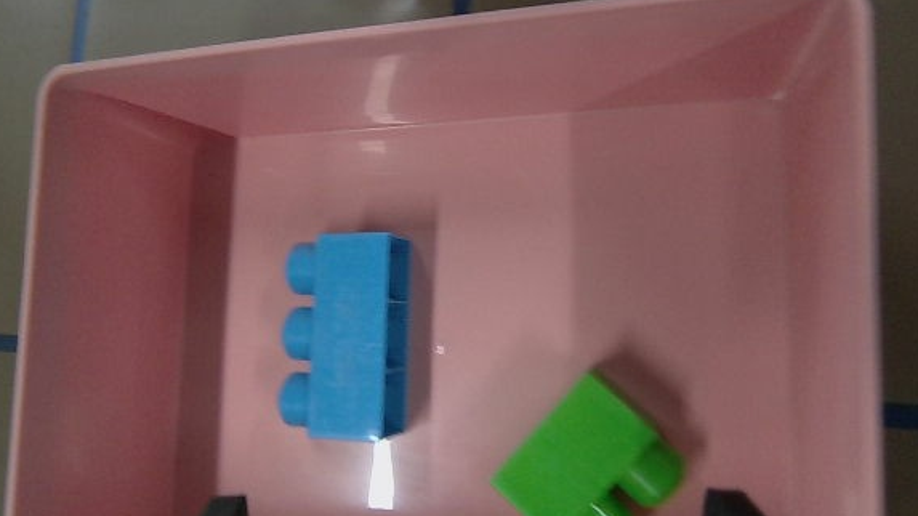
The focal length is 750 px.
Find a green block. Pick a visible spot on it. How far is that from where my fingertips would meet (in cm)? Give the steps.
Where the fingertips would meet: pixel (471, 508), depth ≈ 16.0 cm
Green block: pixel (593, 449), depth ≈ 30.7 cm
Forward = object depth − fingertip depth = 30.7 − 16.0 = 14.7 cm
Right of the fingertips ≈ 6.1 cm
Down from the fingertips ≈ 2.8 cm
Distance = √(forward² + right² + down²) = √(14.7² + 6.1² + 2.8²) = 16.2 cm
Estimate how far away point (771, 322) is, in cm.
31.9
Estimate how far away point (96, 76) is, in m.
0.329
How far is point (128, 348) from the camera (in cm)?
37.4
